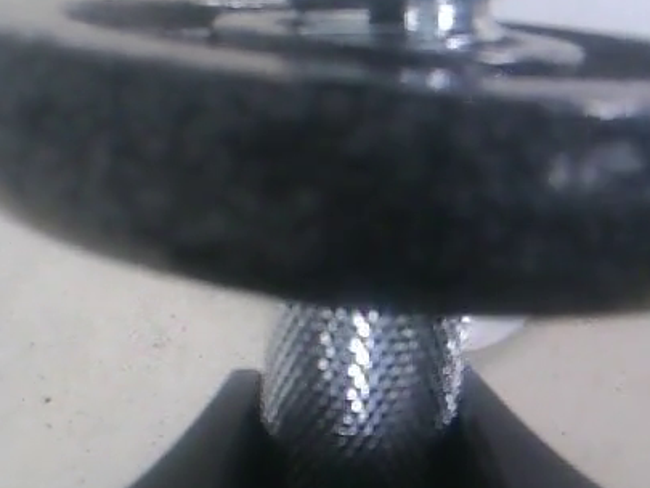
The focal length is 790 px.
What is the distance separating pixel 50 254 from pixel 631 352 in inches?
8.23

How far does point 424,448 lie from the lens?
0.330 feet

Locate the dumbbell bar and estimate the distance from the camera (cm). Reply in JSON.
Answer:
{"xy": [360, 368], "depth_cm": 9.6}

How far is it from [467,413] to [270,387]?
0.03 meters

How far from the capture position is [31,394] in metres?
0.28

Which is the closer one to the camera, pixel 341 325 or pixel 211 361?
pixel 341 325

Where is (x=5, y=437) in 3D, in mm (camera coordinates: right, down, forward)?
(-109, 66, 273)

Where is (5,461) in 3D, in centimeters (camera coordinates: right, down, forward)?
(-10.7, 7.3, 27.0)

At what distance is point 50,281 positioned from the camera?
0.30 meters

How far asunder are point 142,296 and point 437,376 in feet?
0.66

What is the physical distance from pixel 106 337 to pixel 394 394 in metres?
0.20

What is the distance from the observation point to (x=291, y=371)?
0.10 metres

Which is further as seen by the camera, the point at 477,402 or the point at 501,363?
the point at 501,363

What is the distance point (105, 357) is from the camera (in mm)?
278

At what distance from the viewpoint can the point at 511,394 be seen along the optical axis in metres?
0.24

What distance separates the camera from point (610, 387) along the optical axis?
23.3 centimetres

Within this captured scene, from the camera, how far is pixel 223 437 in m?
0.10
